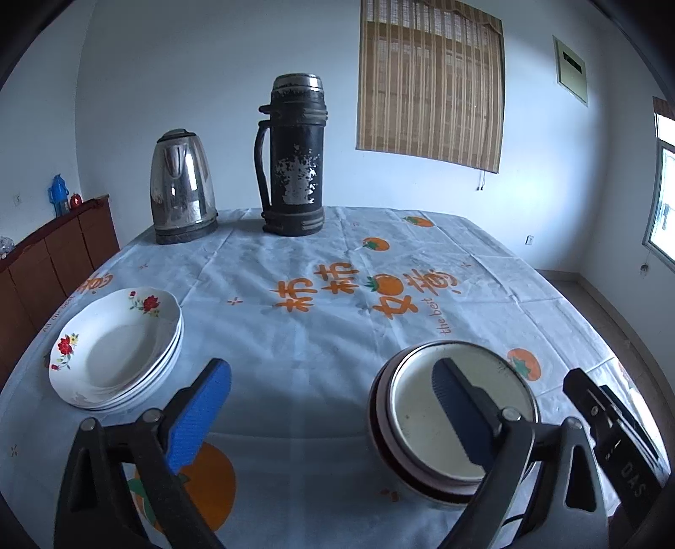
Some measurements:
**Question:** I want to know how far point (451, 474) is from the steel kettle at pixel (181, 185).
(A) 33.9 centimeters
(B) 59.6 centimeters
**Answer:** B

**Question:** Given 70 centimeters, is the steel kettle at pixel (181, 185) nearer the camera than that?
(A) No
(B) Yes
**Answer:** B

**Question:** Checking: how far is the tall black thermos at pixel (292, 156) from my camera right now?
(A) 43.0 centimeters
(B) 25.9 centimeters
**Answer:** A

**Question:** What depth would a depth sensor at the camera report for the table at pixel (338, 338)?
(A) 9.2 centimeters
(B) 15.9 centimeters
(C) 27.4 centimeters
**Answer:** C

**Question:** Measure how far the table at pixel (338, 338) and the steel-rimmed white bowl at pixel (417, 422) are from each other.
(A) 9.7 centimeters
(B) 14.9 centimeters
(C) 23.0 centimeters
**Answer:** B

